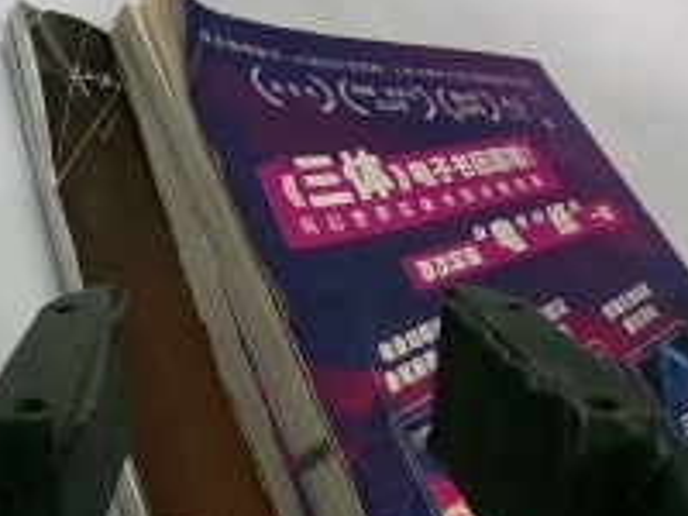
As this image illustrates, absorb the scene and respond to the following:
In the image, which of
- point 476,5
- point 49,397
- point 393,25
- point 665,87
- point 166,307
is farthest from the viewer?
point 665,87

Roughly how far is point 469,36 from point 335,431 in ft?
0.803

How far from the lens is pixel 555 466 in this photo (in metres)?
0.078

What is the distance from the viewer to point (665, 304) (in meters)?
0.260

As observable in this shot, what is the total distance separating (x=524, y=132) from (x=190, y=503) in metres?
0.190

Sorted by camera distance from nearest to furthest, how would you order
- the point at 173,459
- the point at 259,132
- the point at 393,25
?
1. the point at 173,459
2. the point at 259,132
3. the point at 393,25

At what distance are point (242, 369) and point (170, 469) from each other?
0.092 ft

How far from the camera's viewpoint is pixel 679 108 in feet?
1.448

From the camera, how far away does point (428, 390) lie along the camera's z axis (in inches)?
6.97

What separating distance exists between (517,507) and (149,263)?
0.363 ft

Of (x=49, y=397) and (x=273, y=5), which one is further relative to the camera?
(x=273, y=5)

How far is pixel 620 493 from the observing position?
0.076 m

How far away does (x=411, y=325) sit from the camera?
187mm

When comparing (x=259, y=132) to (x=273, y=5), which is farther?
(x=273, y=5)

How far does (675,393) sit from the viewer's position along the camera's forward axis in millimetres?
231

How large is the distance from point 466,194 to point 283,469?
0.376ft

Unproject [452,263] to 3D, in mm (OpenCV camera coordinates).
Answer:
(28, 2, 212)

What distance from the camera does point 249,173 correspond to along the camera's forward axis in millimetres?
183

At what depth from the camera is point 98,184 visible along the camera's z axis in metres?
0.175

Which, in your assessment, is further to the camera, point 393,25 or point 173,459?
point 393,25

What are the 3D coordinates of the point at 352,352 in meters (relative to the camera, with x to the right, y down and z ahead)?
(0.001, 0.021, 0.169)

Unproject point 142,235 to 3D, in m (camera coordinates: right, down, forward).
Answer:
(-0.049, -0.005, 0.175)

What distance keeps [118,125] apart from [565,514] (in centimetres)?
15.4
